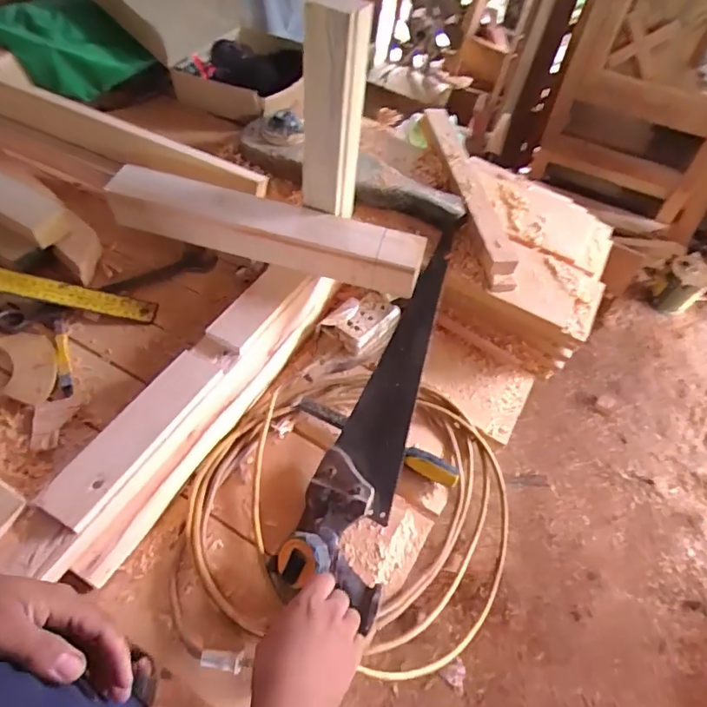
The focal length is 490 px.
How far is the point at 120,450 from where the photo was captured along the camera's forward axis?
52.8 cm

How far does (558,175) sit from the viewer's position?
86.15 inches

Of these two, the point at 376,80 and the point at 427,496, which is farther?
the point at 376,80

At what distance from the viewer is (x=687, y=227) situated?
2313mm

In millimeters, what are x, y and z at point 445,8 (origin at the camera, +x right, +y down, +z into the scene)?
(448, -1687, 2410)

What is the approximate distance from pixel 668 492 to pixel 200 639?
1.66 meters

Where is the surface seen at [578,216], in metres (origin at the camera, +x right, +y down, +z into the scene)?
(0.433, -0.263, 0.947)

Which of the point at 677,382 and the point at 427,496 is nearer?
the point at 427,496

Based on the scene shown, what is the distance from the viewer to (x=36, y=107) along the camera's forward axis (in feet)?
2.55

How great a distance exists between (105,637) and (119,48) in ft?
3.58

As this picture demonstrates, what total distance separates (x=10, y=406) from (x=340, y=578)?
1.444 feet

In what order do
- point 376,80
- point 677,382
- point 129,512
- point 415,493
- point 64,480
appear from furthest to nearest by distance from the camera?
point 376,80, point 677,382, point 415,493, point 129,512, point 64,480

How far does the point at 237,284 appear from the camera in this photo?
73.2 centimetres

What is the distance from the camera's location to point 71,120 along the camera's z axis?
0.77 m

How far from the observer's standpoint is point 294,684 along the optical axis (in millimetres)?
415

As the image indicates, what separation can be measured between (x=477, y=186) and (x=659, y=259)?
61.21 inches

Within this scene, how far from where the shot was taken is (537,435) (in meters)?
1.73

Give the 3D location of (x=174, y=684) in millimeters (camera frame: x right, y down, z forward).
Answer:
(-445, 822, 1224)

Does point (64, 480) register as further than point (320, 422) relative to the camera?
No

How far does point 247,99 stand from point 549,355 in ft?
2.46

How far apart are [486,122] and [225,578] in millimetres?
2360

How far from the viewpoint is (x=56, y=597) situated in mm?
383

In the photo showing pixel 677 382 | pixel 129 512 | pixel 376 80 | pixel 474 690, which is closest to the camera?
pixel 129 512
